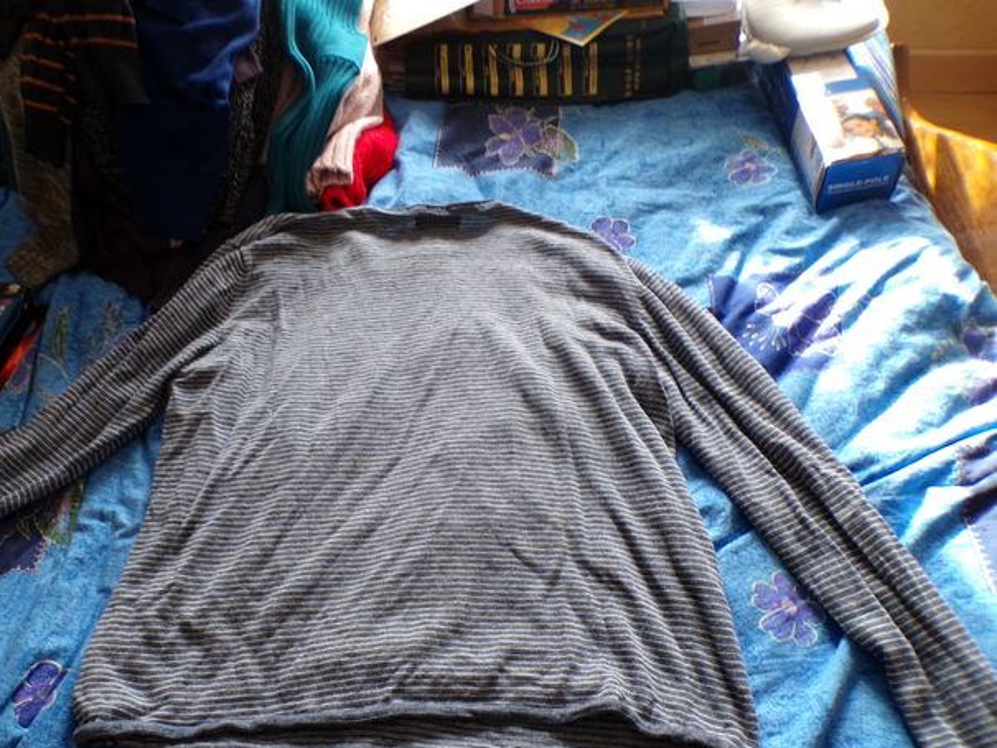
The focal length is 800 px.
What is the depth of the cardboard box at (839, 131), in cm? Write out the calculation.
Opposite edges: (807, 57), (870, 199)
Real size ≈ 20.1 cm
Size in the image = √((870 - 807)² + (199 - 57)²) = 155 px
Distance from the camera = focal length · real size / size in the image = 800 · 20.1 / 155 = 103.7 cm
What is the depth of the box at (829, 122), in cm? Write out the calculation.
Opposite edges: (807, 57), (868, 200)
Real size ≈ 20.1 cm
Size in the image = √((868 - 807)² + (200 - 57)²) = 155 px
Distance from the camera = focal length · real size / size in the image = 800 · 20.1 / 155 = 103.7 cm
